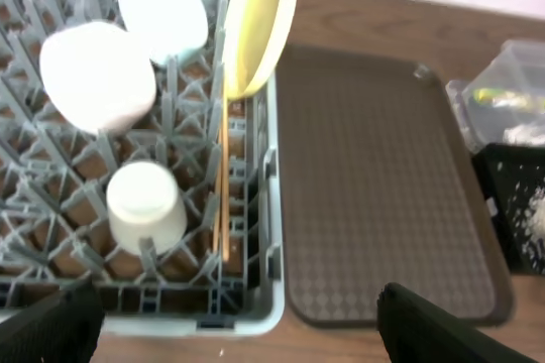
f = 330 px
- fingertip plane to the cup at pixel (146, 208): 156 millimetres
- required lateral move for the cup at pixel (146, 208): Left
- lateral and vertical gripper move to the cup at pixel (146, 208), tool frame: Left 74 millimetres; down 63 millimetres
